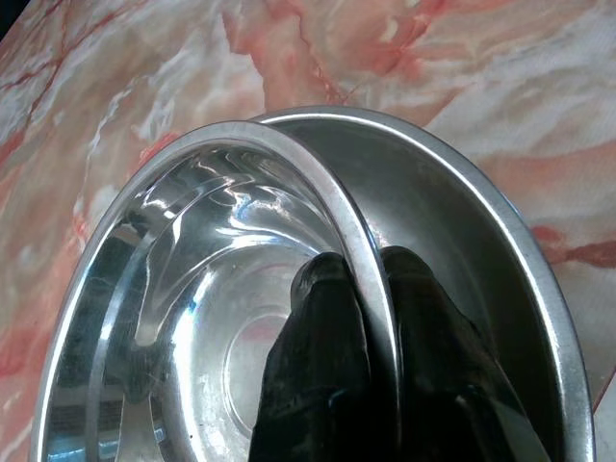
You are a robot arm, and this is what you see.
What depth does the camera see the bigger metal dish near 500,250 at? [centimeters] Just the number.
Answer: 9.6
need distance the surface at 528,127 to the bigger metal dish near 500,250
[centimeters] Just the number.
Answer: 6.0
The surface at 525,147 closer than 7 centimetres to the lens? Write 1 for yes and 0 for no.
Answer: 0
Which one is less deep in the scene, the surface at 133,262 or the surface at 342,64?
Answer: surface at 133,262
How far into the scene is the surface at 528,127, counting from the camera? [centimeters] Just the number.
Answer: 13.1
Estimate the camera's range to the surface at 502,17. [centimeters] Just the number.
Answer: 15.1
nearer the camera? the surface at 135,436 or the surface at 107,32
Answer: surface at 135,436
